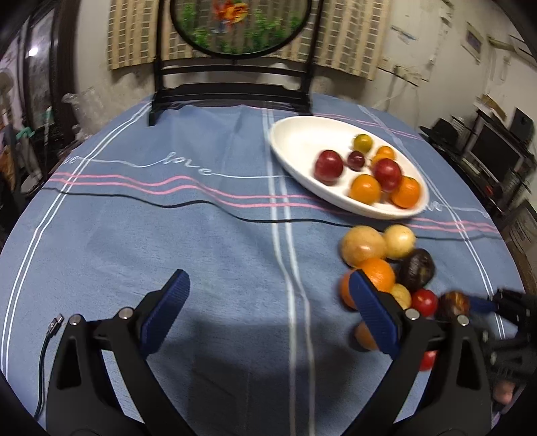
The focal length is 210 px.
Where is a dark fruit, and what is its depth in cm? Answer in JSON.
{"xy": [329, 165], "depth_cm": 22.9}
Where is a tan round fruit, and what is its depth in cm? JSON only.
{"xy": [362, 242], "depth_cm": 16.7}
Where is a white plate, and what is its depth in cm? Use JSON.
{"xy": [299, 140], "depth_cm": 31.7}
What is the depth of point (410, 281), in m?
0.147
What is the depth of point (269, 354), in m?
0.117
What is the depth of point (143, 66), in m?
0.776
